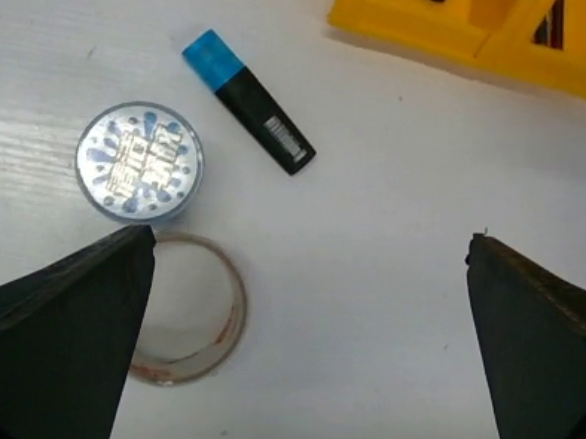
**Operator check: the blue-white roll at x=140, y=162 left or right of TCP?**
Left.

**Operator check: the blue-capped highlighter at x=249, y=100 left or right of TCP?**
Left.

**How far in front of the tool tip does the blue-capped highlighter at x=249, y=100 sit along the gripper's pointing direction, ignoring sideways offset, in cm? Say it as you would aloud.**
Nineteen centimetres.

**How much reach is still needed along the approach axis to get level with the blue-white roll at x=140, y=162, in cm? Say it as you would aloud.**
Eleven centimetres.

